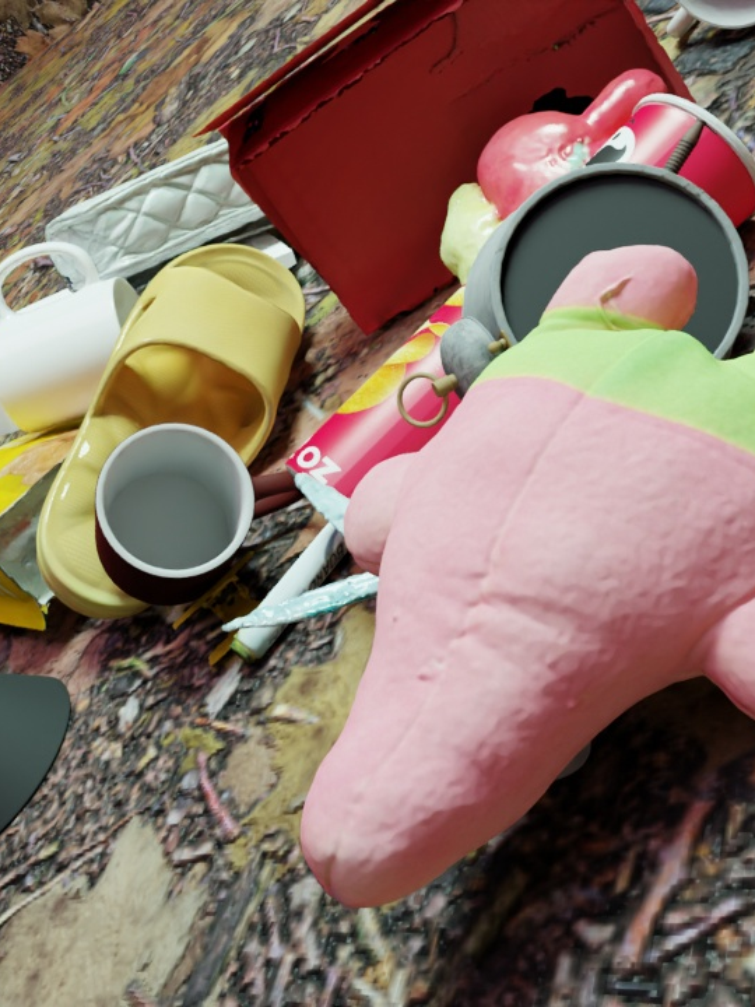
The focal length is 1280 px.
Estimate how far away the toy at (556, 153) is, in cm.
62.5
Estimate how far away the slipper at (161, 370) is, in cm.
71.5
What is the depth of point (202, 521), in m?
0.59
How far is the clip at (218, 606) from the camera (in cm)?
61.5
